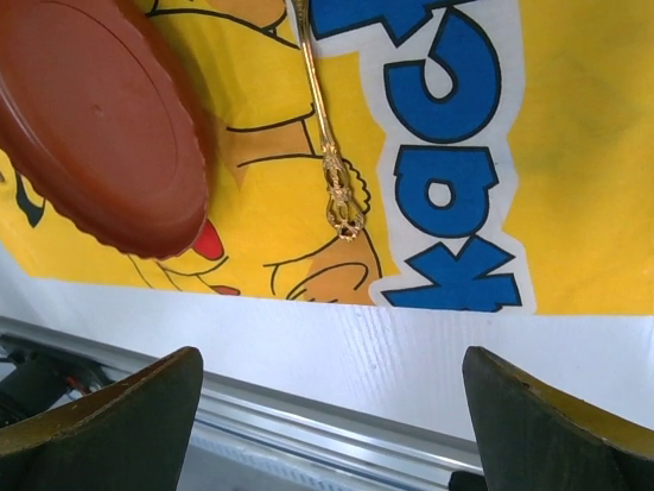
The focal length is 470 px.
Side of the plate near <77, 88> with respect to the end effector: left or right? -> Hmm, left.
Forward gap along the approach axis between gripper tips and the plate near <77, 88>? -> About 16.5 cm along the axis.
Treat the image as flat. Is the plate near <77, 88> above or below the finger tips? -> In the image, the plate near <77, 88> is above the finger tips.
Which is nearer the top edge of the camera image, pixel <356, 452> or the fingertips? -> The fingertips are nearer the top of the camera image than pixel <356, 452>.
